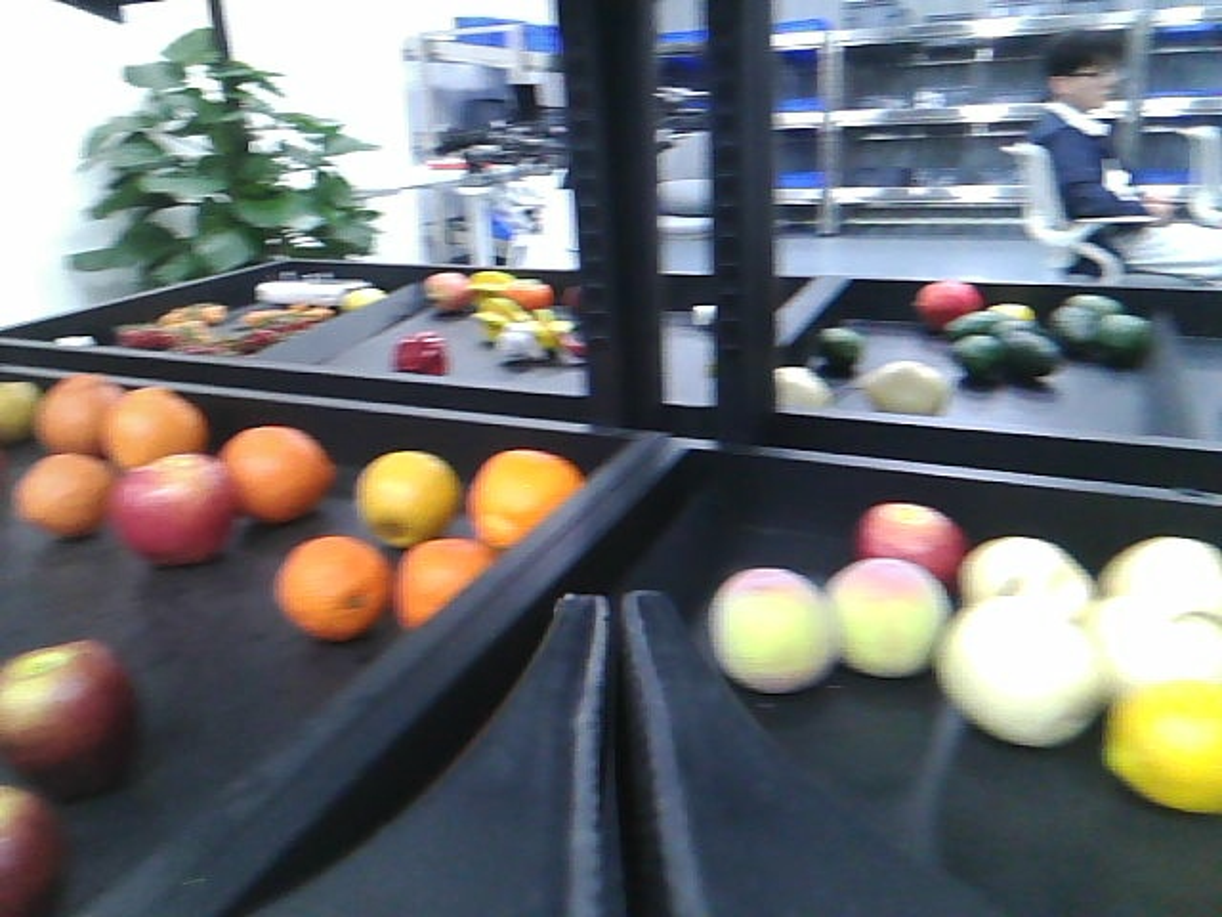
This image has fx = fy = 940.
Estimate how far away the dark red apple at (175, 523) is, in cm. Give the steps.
Physical size ~ 9.1 cm
Endpoints: (166, 457), (181, 563)
Size in the image = sqrt((181 - 166)**2 + (563 - 457)**2) = 107 px
Distance = focal length * physical size / size in the image = 940 * 9.1 / 107 = 79.9 cm
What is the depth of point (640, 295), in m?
0.900
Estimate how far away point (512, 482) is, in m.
0.766
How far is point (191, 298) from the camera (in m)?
1.785
